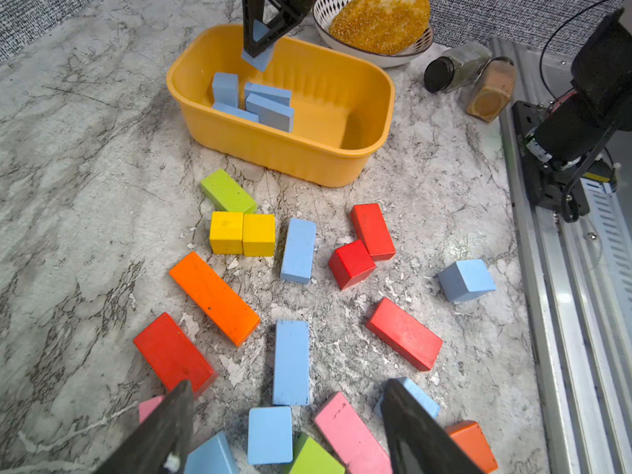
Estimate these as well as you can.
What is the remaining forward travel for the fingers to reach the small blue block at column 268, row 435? Moving straight along its axis, the tool tip reaches the level of the small blue block at column 268, row 435 after 3.9 cm.
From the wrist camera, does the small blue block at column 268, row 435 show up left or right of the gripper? Compared with the jaws, the small blue block at column 268, row 435 is off to the left.
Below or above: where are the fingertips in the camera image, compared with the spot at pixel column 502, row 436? In the camera image, the fingertips are above the spot at pixel column 502, row 436.
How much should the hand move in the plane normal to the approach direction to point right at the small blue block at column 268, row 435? To line the gripper up with the small blue block at column 268, row 435 in its own frame, it should move 1.0 cm left and 9.7 cm down.
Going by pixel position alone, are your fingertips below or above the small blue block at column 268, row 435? In the shot, the fingertips are above the small blue block at column 268, row 435.
